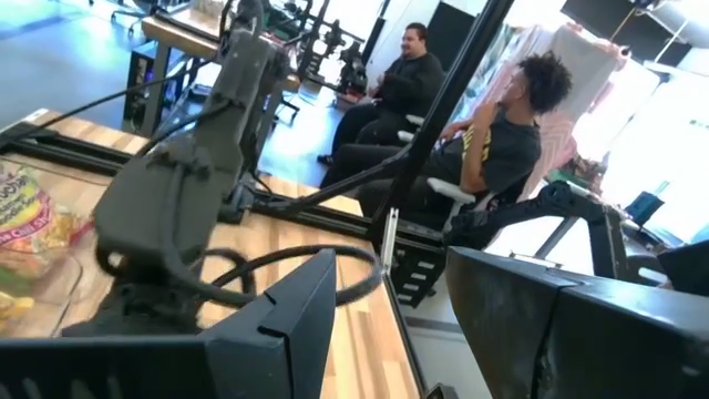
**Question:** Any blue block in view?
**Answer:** No

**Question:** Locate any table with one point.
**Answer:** [360, 344]

